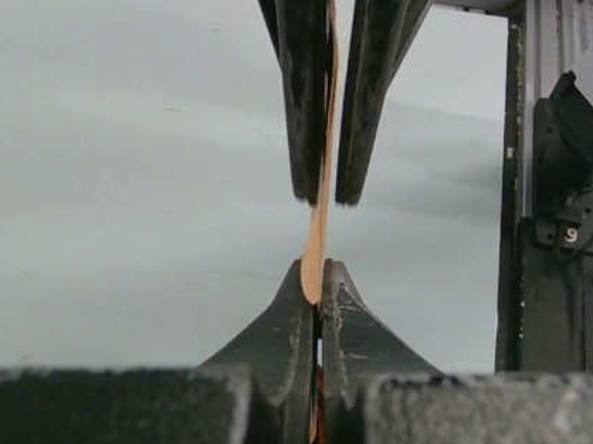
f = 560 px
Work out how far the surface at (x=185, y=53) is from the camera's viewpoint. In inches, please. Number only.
27.7
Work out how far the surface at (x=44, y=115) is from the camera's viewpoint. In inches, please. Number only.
26.0
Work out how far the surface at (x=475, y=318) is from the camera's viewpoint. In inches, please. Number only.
20.9
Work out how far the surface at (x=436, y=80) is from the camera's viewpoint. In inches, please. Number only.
26.5
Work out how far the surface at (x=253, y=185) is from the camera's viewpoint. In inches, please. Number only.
23.9
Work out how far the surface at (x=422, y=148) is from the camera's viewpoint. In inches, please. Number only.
24.6
